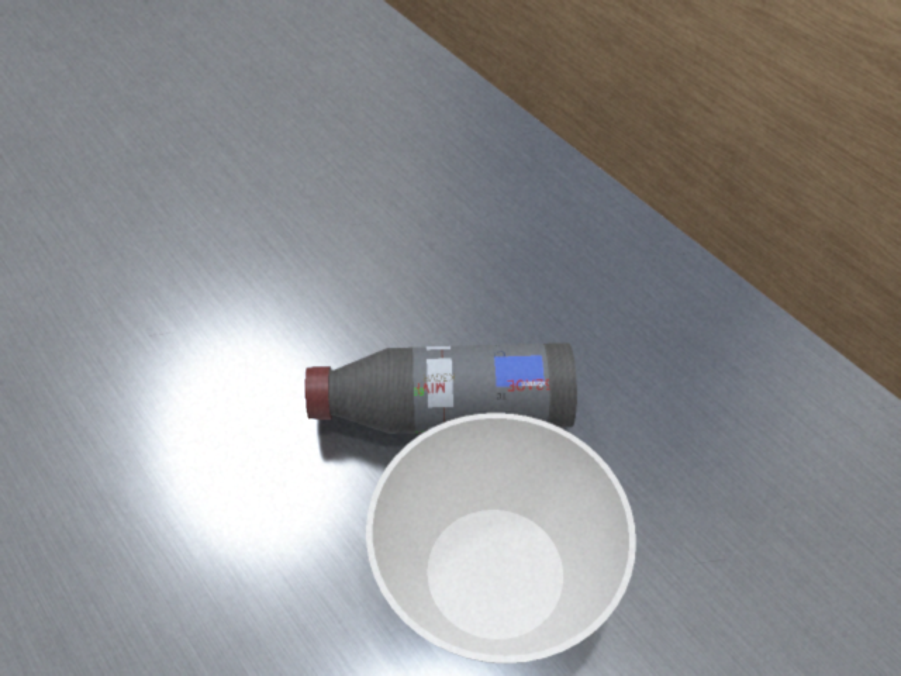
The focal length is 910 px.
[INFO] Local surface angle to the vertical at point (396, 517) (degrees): 25
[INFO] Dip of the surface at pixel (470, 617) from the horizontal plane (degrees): 0
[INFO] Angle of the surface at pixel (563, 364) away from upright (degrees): 85
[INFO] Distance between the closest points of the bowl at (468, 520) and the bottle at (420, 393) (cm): 2.6
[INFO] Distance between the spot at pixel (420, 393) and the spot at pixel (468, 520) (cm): 7.2
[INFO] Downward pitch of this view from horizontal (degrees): 53
